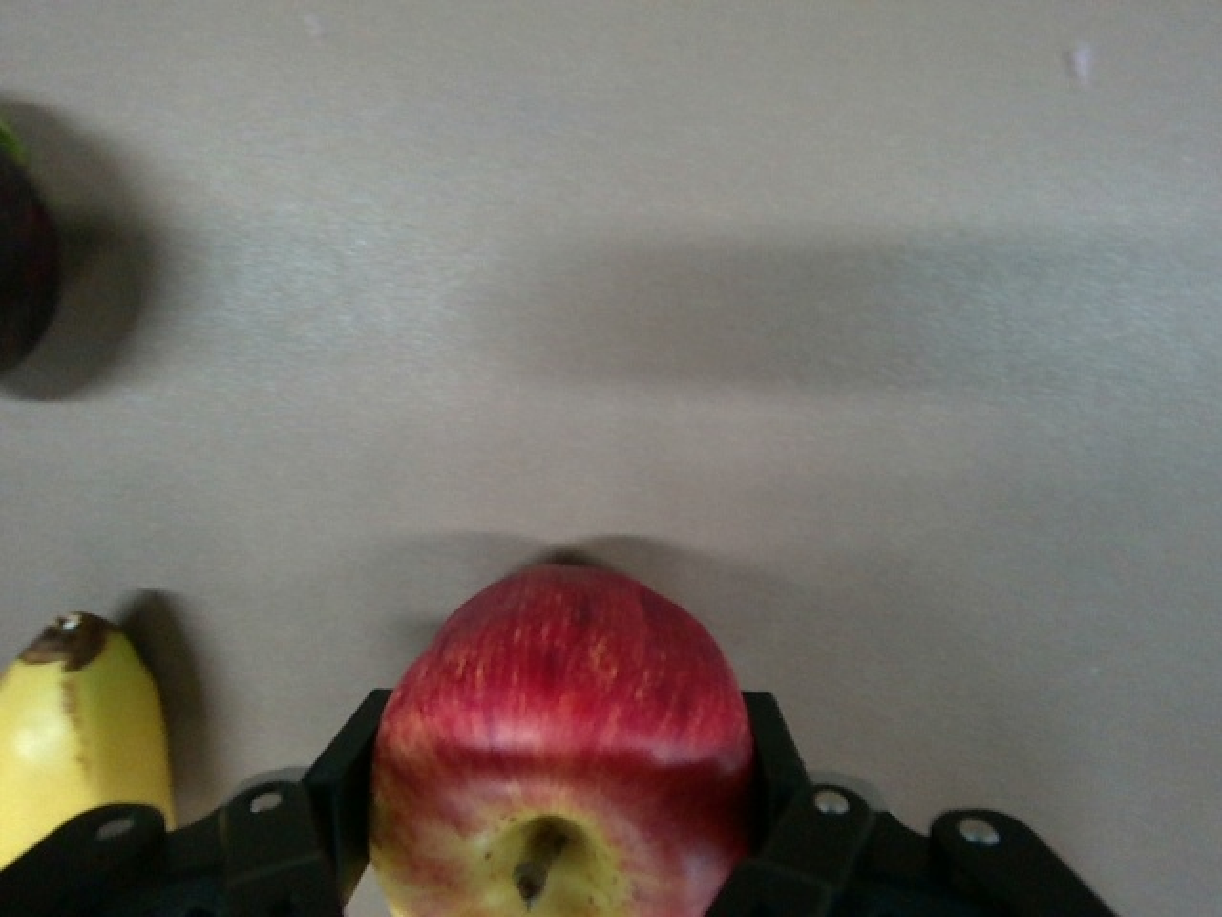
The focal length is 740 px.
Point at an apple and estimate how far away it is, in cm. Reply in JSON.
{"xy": [566, 749], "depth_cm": 11.2}
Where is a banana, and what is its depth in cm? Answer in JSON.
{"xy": [83, 726], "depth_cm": 15.6}
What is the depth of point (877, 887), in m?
0.10
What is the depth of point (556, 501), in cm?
17.1
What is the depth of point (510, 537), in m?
0.17
